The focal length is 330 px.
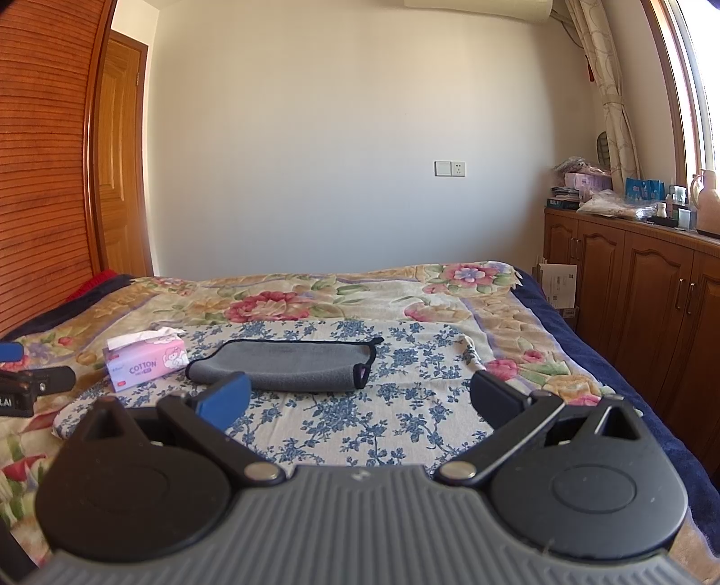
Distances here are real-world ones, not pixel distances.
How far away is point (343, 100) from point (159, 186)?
4.363ft

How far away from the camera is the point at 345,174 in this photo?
179.9cm

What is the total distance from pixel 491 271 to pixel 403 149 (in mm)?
1005

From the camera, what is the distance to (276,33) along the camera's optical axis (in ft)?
5.076

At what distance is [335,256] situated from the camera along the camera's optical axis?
6.357 ft

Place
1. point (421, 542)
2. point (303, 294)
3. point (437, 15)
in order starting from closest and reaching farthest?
point (421, 542) < point (303, 294) < point (437, 15)

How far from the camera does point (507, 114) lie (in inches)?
63.41

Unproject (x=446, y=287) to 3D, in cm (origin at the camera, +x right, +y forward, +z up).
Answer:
(26.7, 102.6, 2.2)

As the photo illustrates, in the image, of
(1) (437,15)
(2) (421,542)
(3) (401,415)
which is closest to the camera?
(2) (421,542)

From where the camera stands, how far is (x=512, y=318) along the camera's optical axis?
76.4cm

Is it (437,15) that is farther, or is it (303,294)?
(437,15)

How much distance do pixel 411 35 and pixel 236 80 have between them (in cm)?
110.4

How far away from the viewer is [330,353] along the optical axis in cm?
59.0

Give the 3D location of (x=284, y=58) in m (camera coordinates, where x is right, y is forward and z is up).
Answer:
(-0.466, 1.604, 1.430)

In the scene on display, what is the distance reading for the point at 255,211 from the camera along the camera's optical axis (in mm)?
1891

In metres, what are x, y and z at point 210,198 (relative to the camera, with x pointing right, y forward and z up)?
(-0.945, 1.882, 0.607)

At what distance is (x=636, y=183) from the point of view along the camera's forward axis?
1.125 meters

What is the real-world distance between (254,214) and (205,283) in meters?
0.839

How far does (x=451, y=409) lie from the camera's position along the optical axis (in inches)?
16.51

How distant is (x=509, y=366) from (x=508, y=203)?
4.915 ft

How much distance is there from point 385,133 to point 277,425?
171.6 centimetres

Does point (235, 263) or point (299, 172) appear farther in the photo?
point (235, 263)
